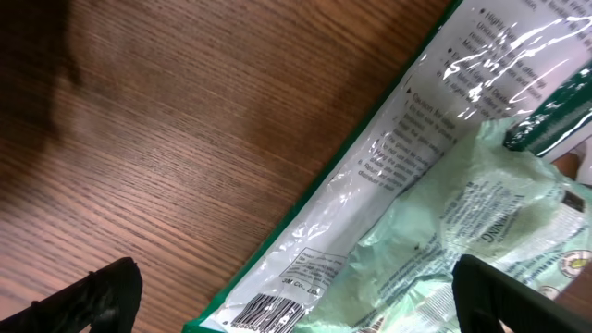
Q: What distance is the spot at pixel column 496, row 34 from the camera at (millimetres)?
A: Roughly 102 mm from the viewpoint.
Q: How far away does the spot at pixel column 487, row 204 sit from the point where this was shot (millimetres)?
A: 100 mm or so.
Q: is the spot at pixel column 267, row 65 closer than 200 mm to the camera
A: Yep
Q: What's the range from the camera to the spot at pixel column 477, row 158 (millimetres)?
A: About 94 mm from the camera.
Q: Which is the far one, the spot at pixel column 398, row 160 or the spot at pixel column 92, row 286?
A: That's the spot at pixel column 398, row 160.
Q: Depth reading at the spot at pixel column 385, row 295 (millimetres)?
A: Roughly 125 mm from the viewpoint.
